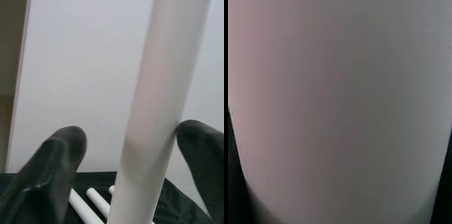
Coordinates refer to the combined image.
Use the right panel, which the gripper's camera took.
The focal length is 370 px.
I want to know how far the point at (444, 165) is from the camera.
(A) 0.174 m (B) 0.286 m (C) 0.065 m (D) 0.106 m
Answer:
(C)
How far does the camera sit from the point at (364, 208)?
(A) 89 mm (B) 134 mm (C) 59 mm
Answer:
(C)
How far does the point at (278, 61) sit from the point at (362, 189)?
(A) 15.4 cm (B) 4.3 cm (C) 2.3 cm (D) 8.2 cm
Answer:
(C)
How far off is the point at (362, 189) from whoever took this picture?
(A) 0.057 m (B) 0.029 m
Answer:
(A)
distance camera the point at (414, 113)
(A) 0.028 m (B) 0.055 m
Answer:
(B)
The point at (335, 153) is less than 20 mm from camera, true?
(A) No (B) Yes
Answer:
(A)
